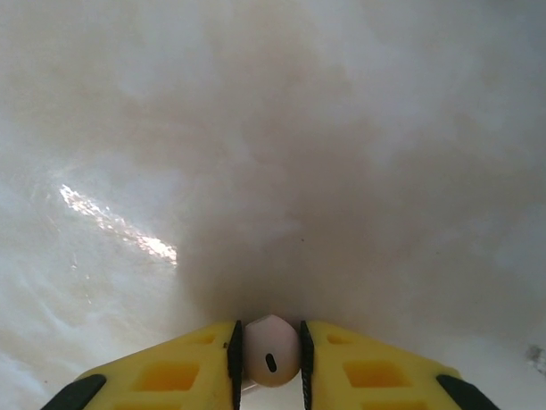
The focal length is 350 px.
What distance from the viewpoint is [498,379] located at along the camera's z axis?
3.71 inches

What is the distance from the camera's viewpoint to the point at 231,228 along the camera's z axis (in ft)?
0.28

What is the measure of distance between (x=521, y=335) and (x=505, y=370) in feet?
0.04

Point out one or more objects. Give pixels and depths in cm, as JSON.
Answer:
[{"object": "table", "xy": [279, 166], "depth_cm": 8.2}, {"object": "pale pink earbud", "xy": [271, 347], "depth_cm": 8.6}]

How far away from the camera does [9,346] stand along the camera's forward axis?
0.315ft

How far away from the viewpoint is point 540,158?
0.08 meters

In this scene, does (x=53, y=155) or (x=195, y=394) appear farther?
(x=53, y=155)

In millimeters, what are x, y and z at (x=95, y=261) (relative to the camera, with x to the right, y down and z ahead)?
(-45, 14, 89)

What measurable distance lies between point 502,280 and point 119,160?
9.8 cm

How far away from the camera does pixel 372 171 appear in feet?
0.27

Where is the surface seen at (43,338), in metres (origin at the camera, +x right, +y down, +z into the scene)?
(-0.063, 0.037, 0.095)

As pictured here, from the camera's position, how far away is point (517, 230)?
3.31 inches

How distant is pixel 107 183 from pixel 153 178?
0.037 ft

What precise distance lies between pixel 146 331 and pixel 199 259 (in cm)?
2.6

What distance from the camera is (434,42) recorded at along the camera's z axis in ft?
0.24

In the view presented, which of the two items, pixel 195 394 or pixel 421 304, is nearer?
pixel 195 394

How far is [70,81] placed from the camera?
7.9cm
